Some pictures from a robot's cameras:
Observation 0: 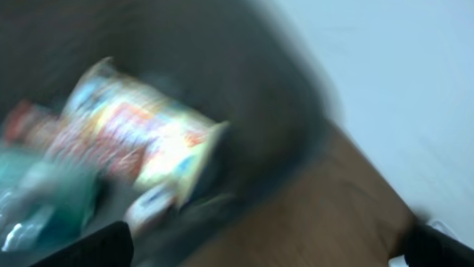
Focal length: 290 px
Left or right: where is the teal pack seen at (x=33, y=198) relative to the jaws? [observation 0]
For the teal pack seen at (x=33, y=198), it's left.
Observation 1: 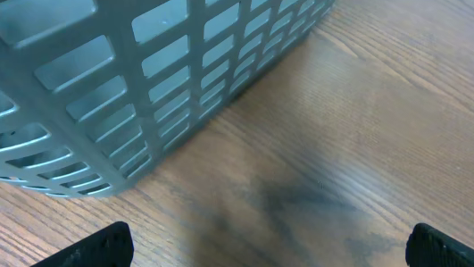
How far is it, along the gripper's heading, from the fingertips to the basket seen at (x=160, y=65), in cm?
7.1 cm in the pointing direction.
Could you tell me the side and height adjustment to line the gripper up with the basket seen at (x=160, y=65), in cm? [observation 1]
5.2 cm to the left and 4.2 cm up.
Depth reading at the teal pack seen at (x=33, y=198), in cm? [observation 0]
The teal pack seen at (x=33, y=198) sits about 33.9 cm away.
